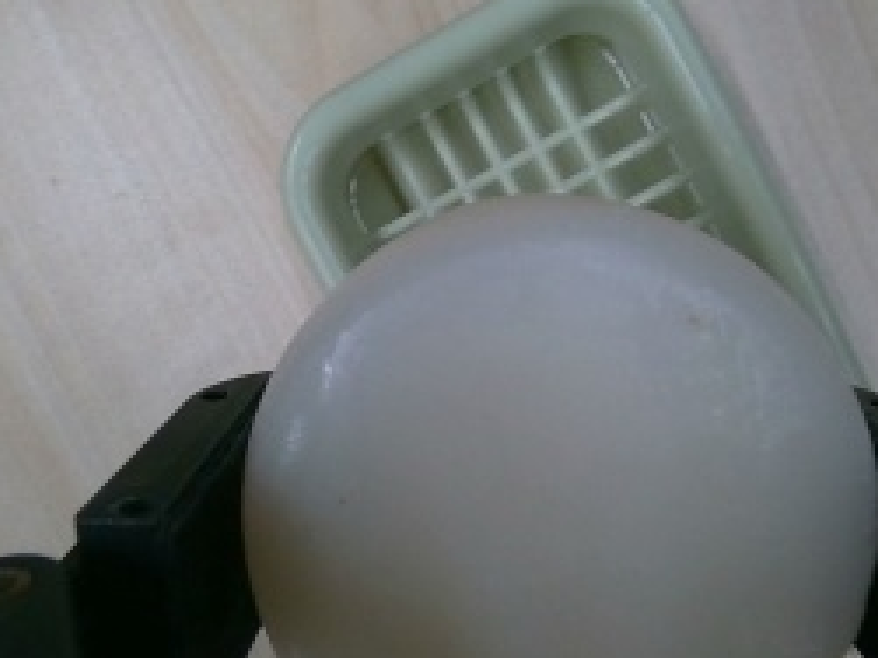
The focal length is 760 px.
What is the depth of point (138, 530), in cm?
6.5
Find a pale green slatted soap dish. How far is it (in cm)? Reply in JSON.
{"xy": [561, 96], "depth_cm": 15.2}
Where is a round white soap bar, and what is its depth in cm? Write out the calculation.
Location: (561, 512)
Endpoints: (246, 490), (872, 490)
Apparent size = 872 - 246 = 626 px
Real size ≈ 6.1 cm
Distance = focal length × real size / apparent size = 760 × 6.1 / 626 = 7.4 cm
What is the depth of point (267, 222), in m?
0.180
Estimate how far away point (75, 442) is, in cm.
19.0
